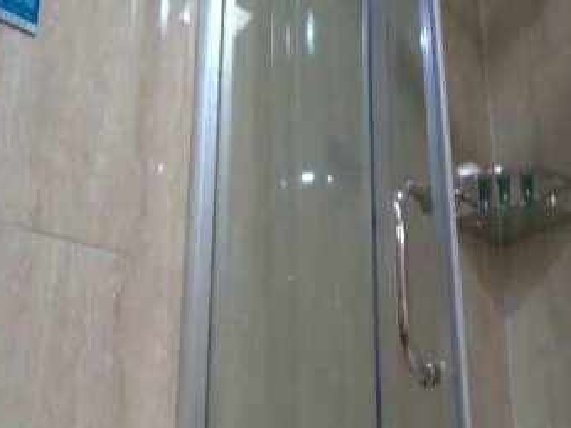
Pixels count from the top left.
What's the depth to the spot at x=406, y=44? Roughly 61.8 cm
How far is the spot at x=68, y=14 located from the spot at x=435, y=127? Roughly 58.5 cm
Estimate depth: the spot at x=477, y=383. Roughly 123.9 cm
